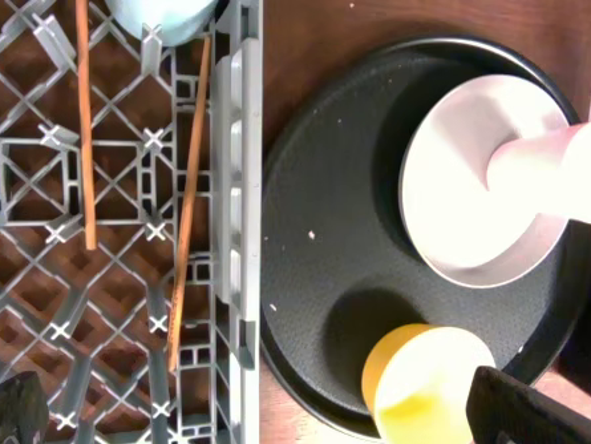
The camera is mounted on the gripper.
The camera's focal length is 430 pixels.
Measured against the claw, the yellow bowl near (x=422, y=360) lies right.
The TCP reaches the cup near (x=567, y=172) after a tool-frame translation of 22.5 cm to the right, 2.1 cm down and 23.2 cm forward.
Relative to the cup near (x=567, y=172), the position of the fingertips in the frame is lower.
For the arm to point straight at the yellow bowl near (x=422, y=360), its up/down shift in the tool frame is 19.8 cm down.
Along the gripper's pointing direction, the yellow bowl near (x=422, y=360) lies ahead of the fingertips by 23.1 cm.
